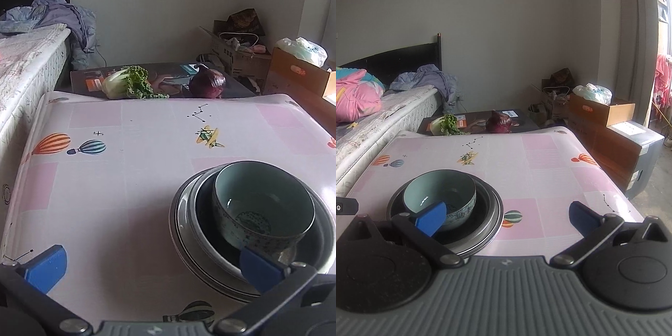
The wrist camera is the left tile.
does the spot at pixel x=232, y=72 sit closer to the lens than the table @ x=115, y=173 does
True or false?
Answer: false
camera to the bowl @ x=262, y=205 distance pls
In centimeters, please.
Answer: 31.1
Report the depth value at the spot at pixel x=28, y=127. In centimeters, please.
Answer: 70.0
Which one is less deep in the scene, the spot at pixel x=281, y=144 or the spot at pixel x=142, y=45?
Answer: spot at pixel x=281, y=144
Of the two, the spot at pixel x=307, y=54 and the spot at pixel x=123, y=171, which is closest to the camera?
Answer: spot at pixel x=123, y=171
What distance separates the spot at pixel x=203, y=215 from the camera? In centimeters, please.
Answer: 26.7
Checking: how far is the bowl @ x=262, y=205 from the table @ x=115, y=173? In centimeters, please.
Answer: 21.1
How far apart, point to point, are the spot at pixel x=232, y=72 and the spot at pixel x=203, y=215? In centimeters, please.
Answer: 165.6
